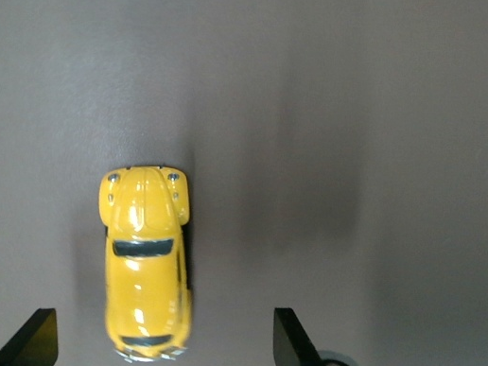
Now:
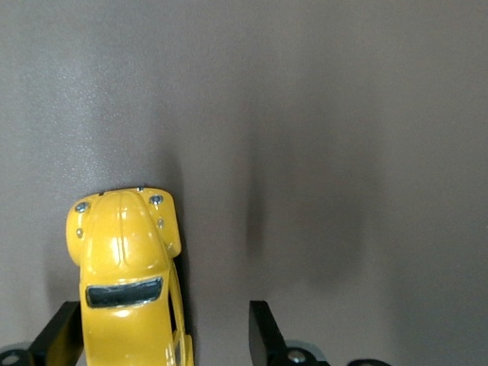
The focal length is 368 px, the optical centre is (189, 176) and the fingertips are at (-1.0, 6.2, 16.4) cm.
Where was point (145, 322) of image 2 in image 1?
[156, 271]
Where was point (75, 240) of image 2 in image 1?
[106, 203]
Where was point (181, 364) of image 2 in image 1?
[182, 309]
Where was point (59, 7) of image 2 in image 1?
[108, 11]
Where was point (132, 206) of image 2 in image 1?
[154, 181]
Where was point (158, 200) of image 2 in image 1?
[175, 178]
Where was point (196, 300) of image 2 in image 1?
[197, 259]
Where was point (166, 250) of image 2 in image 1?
[178, 218]
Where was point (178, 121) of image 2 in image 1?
[197, 114]
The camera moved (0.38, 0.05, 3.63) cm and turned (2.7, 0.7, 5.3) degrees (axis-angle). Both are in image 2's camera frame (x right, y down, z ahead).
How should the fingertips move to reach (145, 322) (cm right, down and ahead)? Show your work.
In image 1: (156, 271)
Lens distortion: small
Corrected for the turn = (156, 271) rotated by (-2.7, -0.7, -5.3) degrees = (161, 293)
Parallax in y = 293 - 322 = -29 px
Pixels from centre = 293 - 176 = 117 px
Depth = (focal length * move down - pixels from centre * move ahead) / parallax = (368 * 0.05 - 117 * 3.63) / (-29) = (18.4 - 424.71) / (-29) = -406.31 / (-29) = 14.0 cm
Right of the camera = (x - centre x) * depth / focal length = (145 - 189) * 14.0 / 368 = -1.7 cm
Down from the camera = (y - centre y) * depth / focal length = (322 - 176) * 14.0 / 368 = 5.6 cm
Offset = (right, down, depth) - fingertips = (-1.7, 5.6, 14.0) - (-1.0, 6.2, 16.4) = (-0.7, -0.6, -2.4) cm
Between the fingers? yes
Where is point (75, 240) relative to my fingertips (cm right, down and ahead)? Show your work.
In image 1: (106, 203)
Lens distortion: small
Corrected for the turn = (106, 203) rotated by (-2.7, -0.7, -5.3) degrees = (105, 228)
Parallax in x = 105 - 75 = 30 px
Pixels from centre = 105 - 189 = -84 px
Depth = (focal length * move right - pixels from centre * move ahead) / parallax = (368 * 0.38 - (-84) * 3.63) / 30 = (139.84 - (-304.92)) / 30 = 444.76 / 30 = 14.8 cm
Right of the camera = (x - centre x) * depth / focal length = (75 - 189) * 14.8 / 368 = -4.6 cm
Down from the camera = (y - centre y) * depth / focal length = (240 - 176) * 14.8 / 368 = 2.6 cm
Offset = (right, down, depth) - fingertips = (-4.6, 2.6, 14.8) - (-1.0, 6.2, 16.4) = (-3.6, -3.6, -1.6) cm
Between the fingers? no
